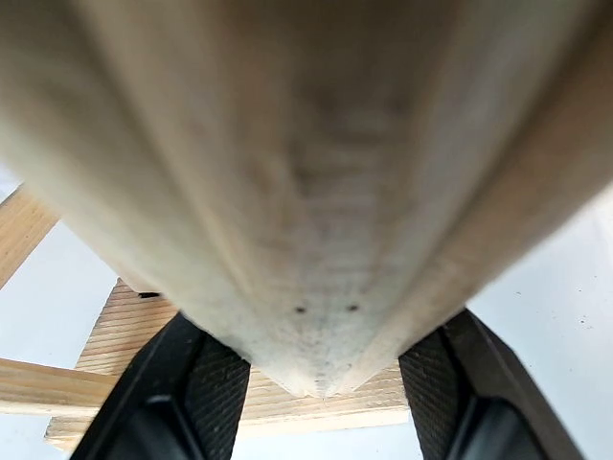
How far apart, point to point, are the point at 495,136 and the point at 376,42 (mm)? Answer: 17 millimetres
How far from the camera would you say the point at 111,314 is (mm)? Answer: 178 millimetres
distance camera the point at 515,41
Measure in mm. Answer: 28 millimetres
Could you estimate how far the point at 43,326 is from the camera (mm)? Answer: 251 millimetres
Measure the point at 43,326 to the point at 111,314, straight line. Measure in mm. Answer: 137 millimetres
